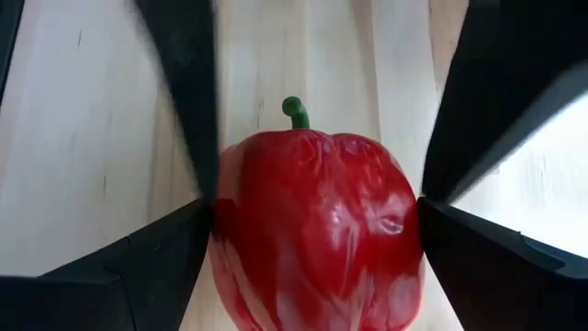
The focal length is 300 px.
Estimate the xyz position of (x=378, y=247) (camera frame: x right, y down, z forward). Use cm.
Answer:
(2.4, 2.3, 8.4)

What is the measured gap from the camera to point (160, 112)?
137 millimetres

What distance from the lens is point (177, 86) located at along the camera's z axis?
0.06 m

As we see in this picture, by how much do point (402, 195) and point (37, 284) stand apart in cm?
8.8

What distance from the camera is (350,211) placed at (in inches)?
3.24

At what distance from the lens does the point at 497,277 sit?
0.07 meters

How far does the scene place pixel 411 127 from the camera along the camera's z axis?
17.0cm

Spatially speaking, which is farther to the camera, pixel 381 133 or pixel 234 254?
pixel 381 133

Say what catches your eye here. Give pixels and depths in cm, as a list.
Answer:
- red pepper (318,229): 7.6 cm

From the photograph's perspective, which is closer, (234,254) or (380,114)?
(234,254)

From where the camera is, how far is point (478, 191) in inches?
6.86

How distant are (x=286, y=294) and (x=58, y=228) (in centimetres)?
10.2

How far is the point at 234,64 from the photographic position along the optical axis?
0.15 m

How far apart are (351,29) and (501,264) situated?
5.72 inches

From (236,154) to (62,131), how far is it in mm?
85

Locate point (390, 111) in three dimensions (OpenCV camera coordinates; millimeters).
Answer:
(55, -31, 169)

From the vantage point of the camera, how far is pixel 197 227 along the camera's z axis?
3.65 inches

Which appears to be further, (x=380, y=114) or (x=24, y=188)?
(x=380, y=114)
